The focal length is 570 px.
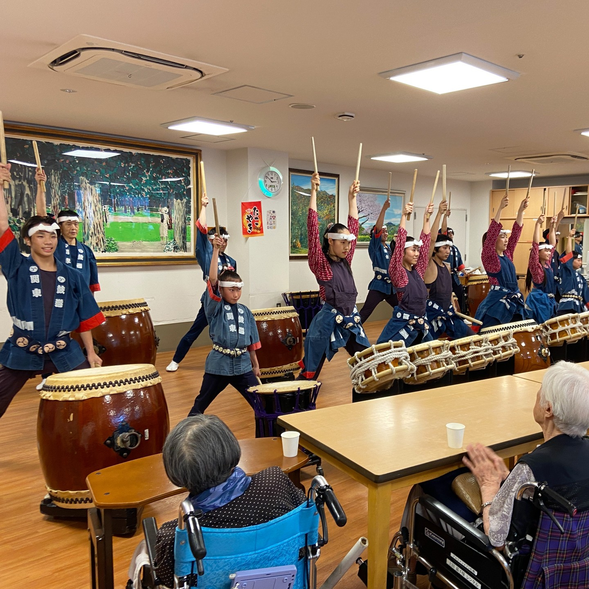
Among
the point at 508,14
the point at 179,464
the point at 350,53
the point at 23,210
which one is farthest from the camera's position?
the point at 23,210

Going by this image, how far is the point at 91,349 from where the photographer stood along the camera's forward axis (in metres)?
3.28

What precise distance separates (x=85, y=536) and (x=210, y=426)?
5.06 ft

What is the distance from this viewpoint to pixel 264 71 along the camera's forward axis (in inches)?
144

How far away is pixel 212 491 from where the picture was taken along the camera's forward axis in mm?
1361

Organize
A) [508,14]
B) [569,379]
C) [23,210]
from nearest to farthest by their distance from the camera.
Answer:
[569,379], [508,14], [23,210]

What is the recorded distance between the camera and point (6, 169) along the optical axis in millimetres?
3031

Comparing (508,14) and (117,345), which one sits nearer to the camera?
(508,14)

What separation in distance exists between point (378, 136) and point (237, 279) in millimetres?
3174

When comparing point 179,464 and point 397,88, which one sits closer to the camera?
point 179,464

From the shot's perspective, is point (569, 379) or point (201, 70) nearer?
point (569, 379)

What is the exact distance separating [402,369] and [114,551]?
59.2 inches

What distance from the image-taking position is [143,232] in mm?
6438

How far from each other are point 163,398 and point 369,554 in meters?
1.35

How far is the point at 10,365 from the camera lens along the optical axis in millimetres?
3027

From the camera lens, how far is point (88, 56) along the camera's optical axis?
3.24m

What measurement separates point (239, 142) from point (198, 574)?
5.81 m

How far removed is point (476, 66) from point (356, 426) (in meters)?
2.51

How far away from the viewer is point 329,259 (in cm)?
396

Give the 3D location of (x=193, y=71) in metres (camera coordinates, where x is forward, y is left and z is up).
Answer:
(3.57, 0.63, 1.39)

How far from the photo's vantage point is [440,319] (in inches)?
179

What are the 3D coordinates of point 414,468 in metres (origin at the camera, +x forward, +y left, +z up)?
(1.65, -0.35, -0.50)

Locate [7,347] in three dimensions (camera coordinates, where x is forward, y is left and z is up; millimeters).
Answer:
(3037, 1527, -284)
